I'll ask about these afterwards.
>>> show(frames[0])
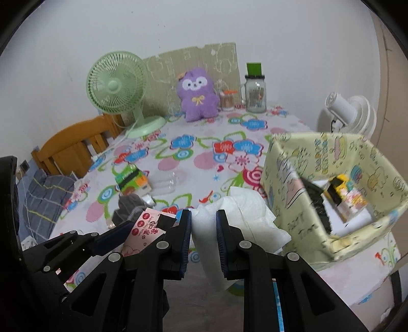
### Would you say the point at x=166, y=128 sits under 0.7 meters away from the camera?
yes

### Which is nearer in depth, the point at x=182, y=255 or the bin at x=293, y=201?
point at x=182, y=255

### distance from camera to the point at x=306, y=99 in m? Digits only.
0.577

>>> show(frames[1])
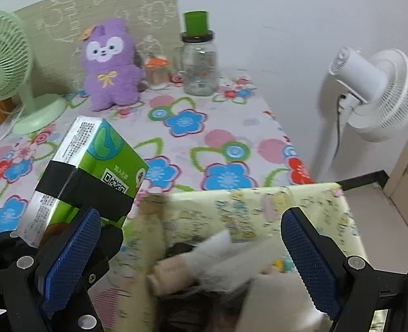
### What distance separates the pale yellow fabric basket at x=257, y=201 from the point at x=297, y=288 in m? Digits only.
0.089

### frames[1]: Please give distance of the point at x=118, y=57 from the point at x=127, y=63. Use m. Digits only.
0.025

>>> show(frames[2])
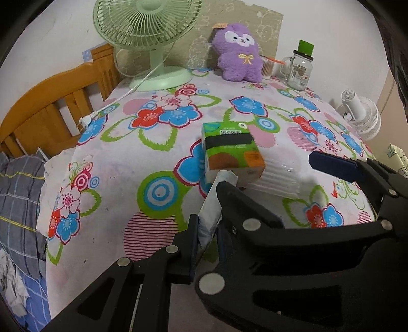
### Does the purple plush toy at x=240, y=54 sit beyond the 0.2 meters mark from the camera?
yes

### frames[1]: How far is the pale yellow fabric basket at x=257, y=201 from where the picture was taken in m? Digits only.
0.230

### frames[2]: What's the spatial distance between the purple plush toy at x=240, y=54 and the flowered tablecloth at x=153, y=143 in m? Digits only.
0.345

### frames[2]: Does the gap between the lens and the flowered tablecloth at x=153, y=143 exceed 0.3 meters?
no

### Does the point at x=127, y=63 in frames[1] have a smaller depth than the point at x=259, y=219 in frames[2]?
no

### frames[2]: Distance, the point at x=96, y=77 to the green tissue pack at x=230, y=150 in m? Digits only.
0.505

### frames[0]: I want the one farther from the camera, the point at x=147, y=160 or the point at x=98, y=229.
point at x=147, y=160

